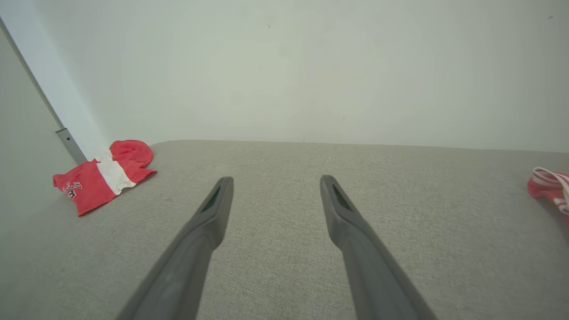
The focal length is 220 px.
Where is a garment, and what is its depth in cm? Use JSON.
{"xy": [98, 179], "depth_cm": 40.6}
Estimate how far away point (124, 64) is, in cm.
77.1
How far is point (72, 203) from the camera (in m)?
0.40
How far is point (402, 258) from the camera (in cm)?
21.0
